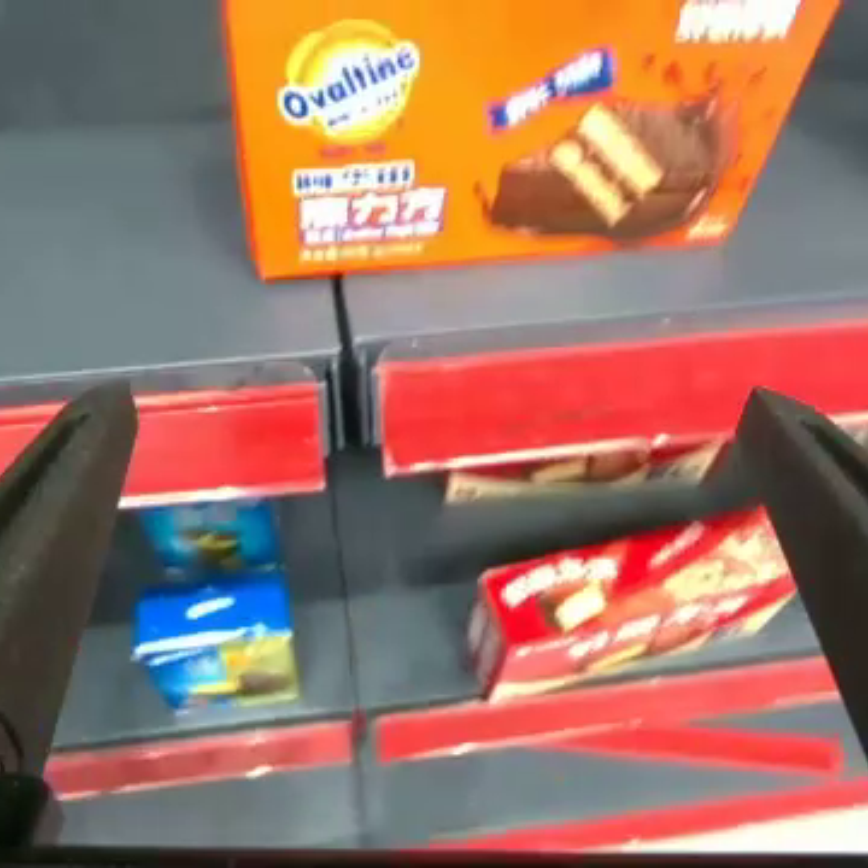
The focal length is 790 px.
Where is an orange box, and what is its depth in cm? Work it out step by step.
Location: (468, 131)
Endpoints: (239, 138), (775, 138)
Apparent span = 775 - 239 = 536 px
True span: about 17.6 cm
Depth = focal length * true span / apparent span = 790 * 17.6 / 536 = 25.9 cm
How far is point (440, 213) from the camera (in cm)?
27.6
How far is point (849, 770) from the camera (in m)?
0.924
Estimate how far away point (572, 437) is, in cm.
28.6
